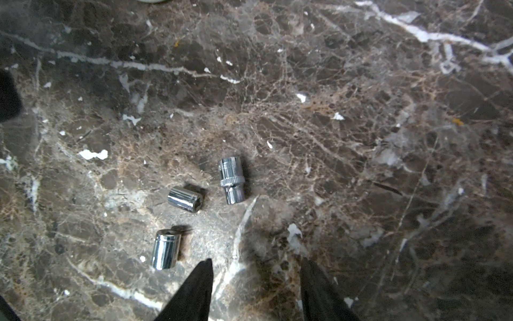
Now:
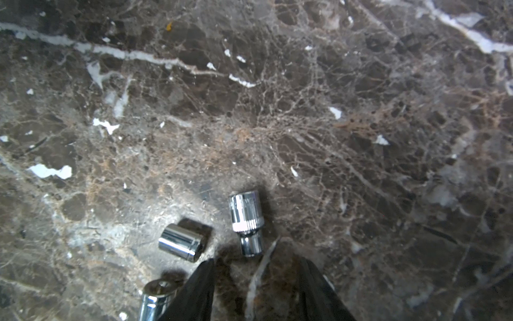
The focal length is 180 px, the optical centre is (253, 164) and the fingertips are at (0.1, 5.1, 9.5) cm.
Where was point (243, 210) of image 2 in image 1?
[228, 170]
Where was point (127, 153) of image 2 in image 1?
[146, 138]
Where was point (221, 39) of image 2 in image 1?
[214, 49]
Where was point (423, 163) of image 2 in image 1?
[372, 132]
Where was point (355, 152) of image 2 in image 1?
[317, 127]
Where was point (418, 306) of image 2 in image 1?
[370, 247]
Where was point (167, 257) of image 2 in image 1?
[175, 213]
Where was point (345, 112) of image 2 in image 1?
[309, 96]
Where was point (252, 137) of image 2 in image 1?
[237, 121]
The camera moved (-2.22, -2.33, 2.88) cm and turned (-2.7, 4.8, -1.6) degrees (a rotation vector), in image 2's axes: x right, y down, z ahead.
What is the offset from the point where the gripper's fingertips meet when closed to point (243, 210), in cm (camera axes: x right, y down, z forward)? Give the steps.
In image 1: (228, 170)
Lens distortion: small
With the camera's turn undone = (228, 170) rotated by (2.7, -4.8, 1.6) degrees = (212, 161)
Shift in y = 161 - 210 = -49 px
Pixels from centre = 161 - 164 = -3 px
Depth = (focal length × move down - pixels from centre × move ahead) / shift = (180 × (-2.33) - (-3) × 2.88) / (-49) = (-419.4 - (-8.64)) / (-49) = -410.76 / (-49) = 8.4 cm
Right of the camera = (x - centre x) × depth / focal length = (243 - 253) × 8.4 / 180 = -0.5 cm
Down from the camera = (y - centre y) × depth / focal length = (210 - 164) × 8.4 / 180 = 2.1 cm
From the fingertips = (right, down, depth) - fingertips = (-0.5, 2.1, 8.4) - (0.1, 5.1, 9.5) = (-0.6, -3.0, -1.1) cm
Would closing now pinch that exact spot? no
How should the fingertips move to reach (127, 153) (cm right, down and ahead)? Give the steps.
In image 1: (146, 138)
Lens distortion: small
With the camera's turn undone = (146, 138) rotated by (2.7, -4.8, 1.6) degrees = (124, 124)
Shift in y = 124 - 153 = -29 px
Pixels from centre = 124 - 164 = -40 px
Depth = (focal length × move down - pixels from centre × move ahead) / shift = (180 × (-2.33) - (-40) × 2.88) / (-29) = (-419.4 - (-115.2)) / (-29) = -304.2 / (-29) = 10.5 cm
Right of the camera = (x - centre x) × depth / focal length = (127 - 253) × 10.5 / 180 = -7.3 cm
Down from the camera = (y - centre y) × depth / focal length = (153 - 164) × 10.5 / 180 = -0.6 cm
From the fingertips = (right, down, depth) - fingertips = (-7.3, -0.6, 10.5) - (0.1, 5.1, 9.5) = (-7.4, -5.7, 1.0) cm
Would closing now pinch that exact spot? no
